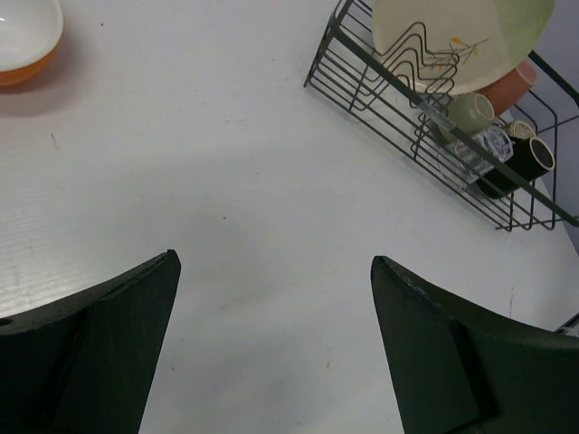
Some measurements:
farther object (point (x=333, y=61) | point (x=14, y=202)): point (x=333, y=61)
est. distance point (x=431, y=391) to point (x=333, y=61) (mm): 441
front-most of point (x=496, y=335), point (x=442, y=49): point (x=496, y=335)
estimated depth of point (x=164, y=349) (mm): 293
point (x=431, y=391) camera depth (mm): 88
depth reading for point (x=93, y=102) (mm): 327
